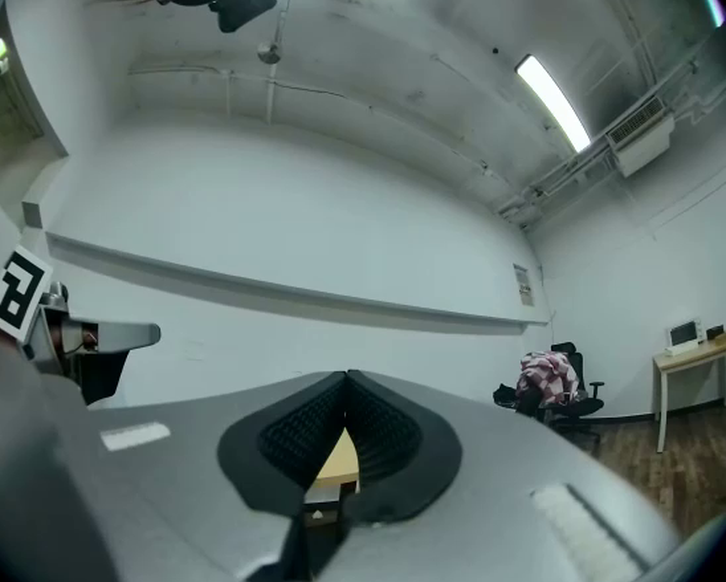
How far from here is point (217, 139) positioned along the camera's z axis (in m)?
1.191

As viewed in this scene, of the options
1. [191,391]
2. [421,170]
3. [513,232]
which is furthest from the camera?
[513,232]

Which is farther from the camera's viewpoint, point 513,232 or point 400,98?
point 513,232

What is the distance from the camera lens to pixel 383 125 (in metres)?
1.555

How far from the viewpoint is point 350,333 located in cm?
136.8

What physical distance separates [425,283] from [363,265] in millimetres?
533

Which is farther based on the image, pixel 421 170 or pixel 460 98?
pixel 421 170

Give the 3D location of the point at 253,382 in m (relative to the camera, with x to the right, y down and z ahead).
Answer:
(-0.630, 0.551, 1.039)

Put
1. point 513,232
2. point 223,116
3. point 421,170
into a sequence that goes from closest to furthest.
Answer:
1. point 223,116
2. point 421,170
3. point 513,232

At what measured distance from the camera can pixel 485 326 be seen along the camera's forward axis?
6.362ft

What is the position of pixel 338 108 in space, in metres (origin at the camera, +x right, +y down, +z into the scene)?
(-0.194, -1.653, 1.391)

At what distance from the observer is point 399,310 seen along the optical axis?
5.162 feet

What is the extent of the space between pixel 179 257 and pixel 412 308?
1.615 meters

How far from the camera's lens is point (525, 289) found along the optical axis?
2.228 m

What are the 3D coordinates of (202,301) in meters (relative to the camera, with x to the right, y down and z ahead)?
(-0.994, 0.085, 1.030)

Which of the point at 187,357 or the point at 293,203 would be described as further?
the point at 293,203

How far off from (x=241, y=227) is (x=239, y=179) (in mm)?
439

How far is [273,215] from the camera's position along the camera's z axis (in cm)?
121.7

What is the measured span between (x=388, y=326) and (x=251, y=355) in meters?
0.961

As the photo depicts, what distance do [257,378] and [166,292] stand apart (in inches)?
31.68

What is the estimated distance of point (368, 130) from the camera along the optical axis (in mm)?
1610

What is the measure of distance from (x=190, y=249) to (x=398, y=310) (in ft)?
4.935

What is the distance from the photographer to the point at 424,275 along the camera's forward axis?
157.3 centimetres
